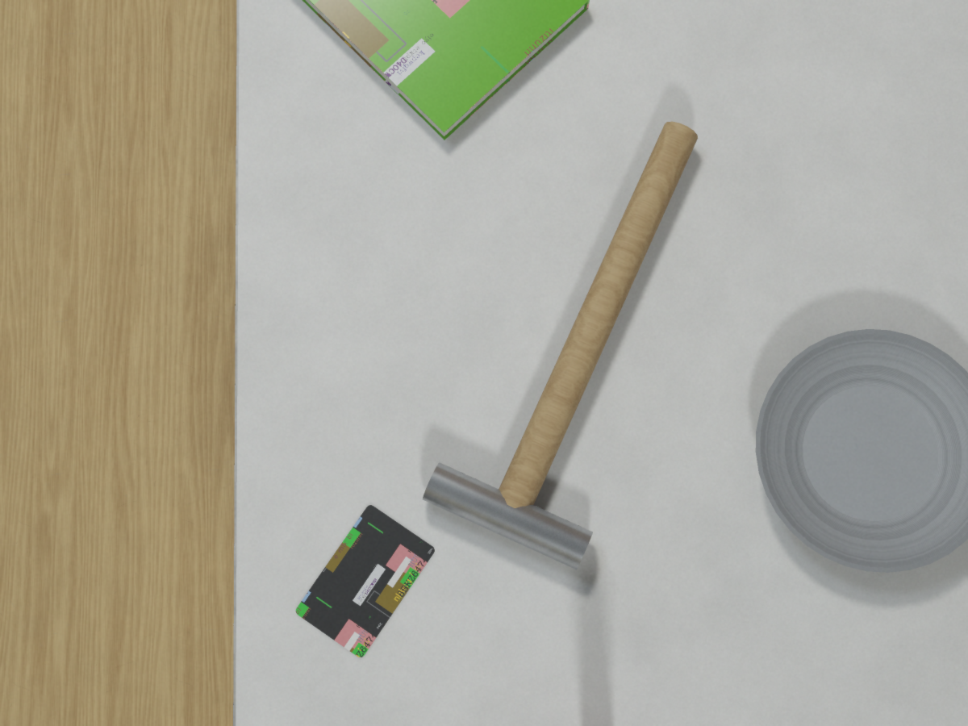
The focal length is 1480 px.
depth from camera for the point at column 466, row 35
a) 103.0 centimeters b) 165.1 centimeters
a) 103.0 centimeters
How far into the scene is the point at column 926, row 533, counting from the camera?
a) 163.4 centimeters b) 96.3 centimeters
b) 96.3 centimeters
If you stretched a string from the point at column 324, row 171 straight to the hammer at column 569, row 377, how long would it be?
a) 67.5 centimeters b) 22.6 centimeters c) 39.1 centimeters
b) 22.6 centimeters
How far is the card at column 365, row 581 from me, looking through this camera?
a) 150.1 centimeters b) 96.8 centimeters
b) 96.8 centimeters
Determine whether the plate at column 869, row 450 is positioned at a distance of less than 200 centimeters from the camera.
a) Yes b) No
a) Yes
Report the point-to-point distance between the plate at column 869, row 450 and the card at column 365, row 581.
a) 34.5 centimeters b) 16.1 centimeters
a) 34.5 centimeters
